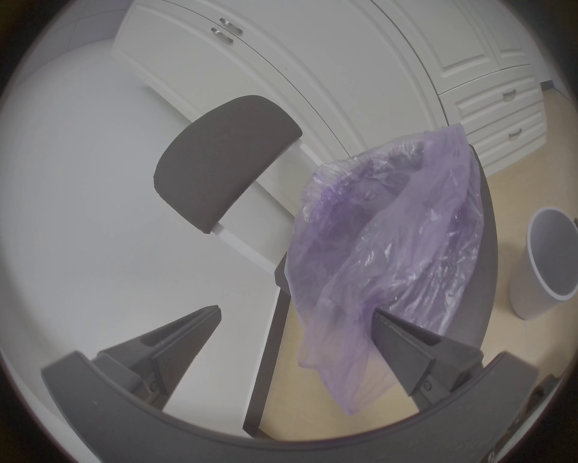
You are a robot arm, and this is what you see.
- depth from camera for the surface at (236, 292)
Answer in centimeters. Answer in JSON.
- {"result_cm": 67.6}
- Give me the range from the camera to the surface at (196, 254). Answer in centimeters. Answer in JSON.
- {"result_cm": 60.8}
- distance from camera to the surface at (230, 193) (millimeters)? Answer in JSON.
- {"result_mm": 313}
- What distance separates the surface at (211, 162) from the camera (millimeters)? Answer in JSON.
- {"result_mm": 291}
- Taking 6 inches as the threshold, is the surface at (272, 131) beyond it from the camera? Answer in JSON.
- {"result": true}
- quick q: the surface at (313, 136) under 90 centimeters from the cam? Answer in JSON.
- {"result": true}
